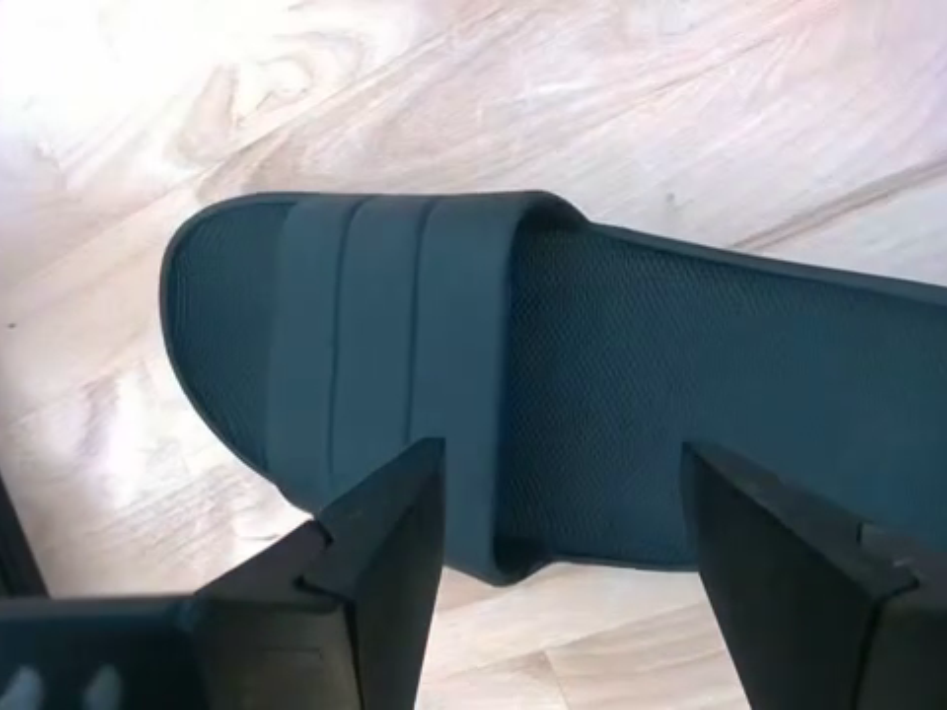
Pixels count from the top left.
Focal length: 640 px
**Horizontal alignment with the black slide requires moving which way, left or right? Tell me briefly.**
I'd say right.

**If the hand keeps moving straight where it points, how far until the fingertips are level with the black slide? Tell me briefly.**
Roughly 66 mm.

